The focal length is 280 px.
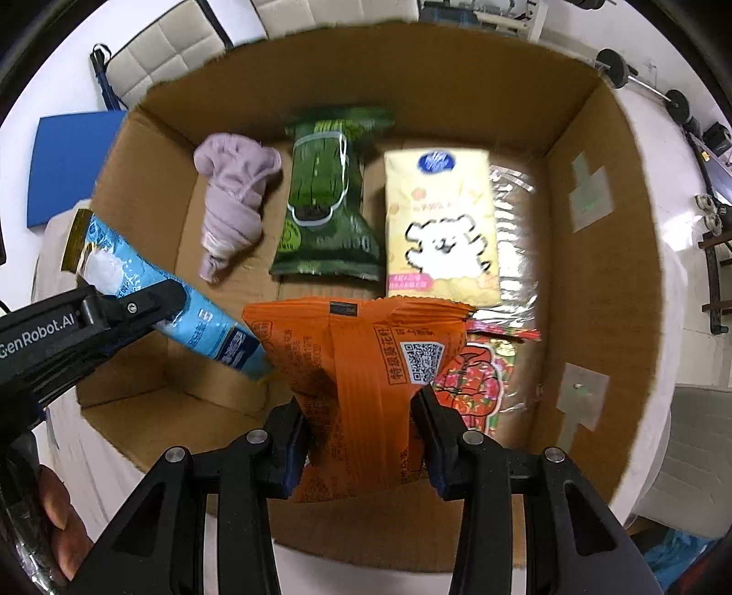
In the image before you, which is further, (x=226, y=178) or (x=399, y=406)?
(x=226, y=178)

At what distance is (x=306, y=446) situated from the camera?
3.28 inches

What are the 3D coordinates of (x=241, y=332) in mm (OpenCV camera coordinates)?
(-74, 13, 155)

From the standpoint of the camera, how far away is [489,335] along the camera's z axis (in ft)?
0.476

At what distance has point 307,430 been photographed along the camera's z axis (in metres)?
0.086

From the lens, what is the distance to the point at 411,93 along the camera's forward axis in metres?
0.137

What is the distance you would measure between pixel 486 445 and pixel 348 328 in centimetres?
5.4

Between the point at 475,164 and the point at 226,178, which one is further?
the point at 226,178

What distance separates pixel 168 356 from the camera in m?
0.213

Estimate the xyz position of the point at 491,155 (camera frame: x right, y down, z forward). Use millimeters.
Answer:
(93, -115, 173)

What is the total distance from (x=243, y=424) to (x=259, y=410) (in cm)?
1.8

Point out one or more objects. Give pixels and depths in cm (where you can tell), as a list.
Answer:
- green packet (330, 202): 14.9 cm
- yellow tissue pack (439, 229): 13.1 cm
- orange snack bag (357, 380): 7.7 cm
- blue mat (64, 160)
- clear plastic wrapper (517, 229)
- red-patterned bag (476, 385): 14.5 cm

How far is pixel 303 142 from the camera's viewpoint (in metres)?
0.147

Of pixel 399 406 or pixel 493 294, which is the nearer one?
pixel 399 406

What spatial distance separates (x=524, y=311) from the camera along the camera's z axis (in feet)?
0.557

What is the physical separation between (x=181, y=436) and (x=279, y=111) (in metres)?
0.238

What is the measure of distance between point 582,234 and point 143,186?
0.321 m

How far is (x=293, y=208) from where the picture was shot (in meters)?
0.158
